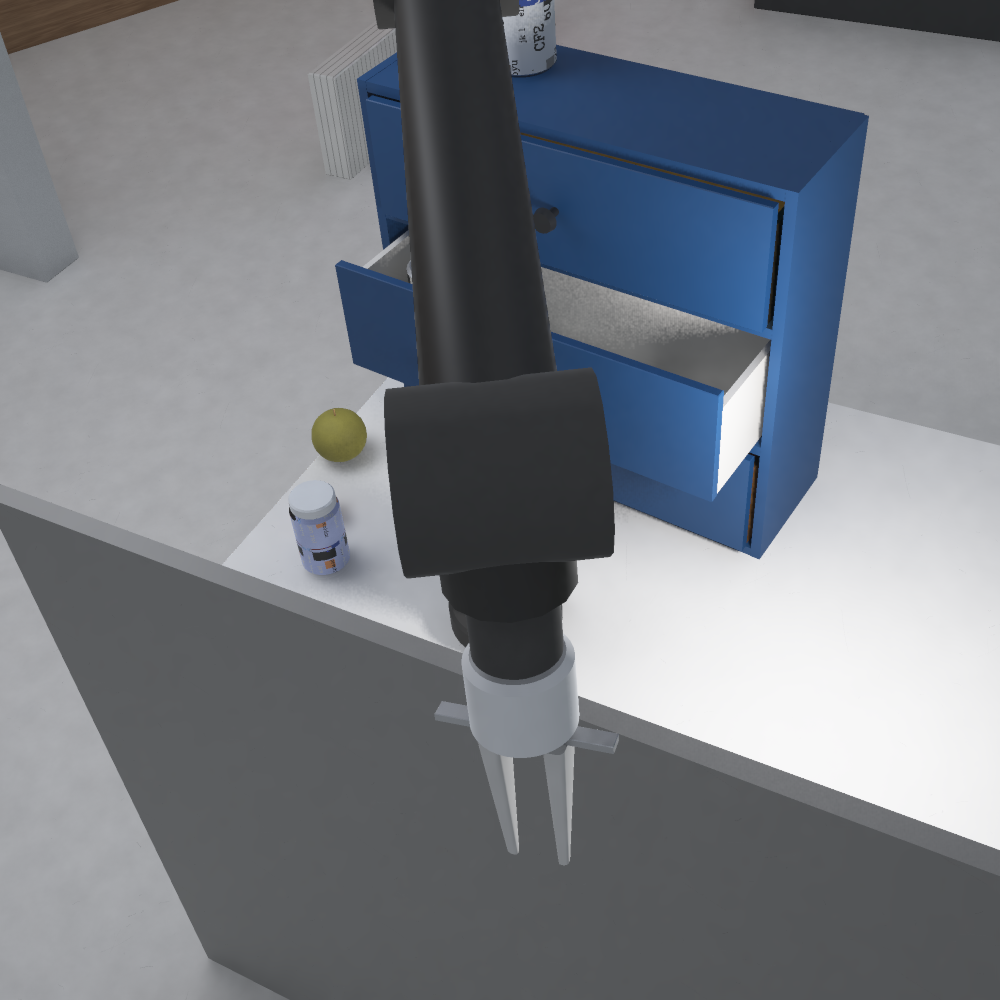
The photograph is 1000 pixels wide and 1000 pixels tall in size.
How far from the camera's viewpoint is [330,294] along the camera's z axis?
3070mm

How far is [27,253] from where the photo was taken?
3.143 m

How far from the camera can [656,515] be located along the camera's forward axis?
1.569 meters

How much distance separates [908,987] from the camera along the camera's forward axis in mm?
1009

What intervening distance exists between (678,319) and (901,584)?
406 millimetres

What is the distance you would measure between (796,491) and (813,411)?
114mm

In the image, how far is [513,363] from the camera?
2.186ft

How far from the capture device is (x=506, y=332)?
2.226 feet

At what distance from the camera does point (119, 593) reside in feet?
3.973

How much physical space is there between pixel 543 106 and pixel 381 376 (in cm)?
152.2

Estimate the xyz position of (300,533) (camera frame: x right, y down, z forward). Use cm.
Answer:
(-23.7, 4.0, 150.9)

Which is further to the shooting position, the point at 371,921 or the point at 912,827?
the point at 371,921

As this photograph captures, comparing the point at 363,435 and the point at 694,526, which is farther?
the point at 363,435

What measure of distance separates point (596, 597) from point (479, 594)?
846 millimetres

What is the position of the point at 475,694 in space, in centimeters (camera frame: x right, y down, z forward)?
(-1.4, 11.1, 72.8)

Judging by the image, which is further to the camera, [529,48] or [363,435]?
[363,435]

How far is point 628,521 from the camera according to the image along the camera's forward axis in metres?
1.590
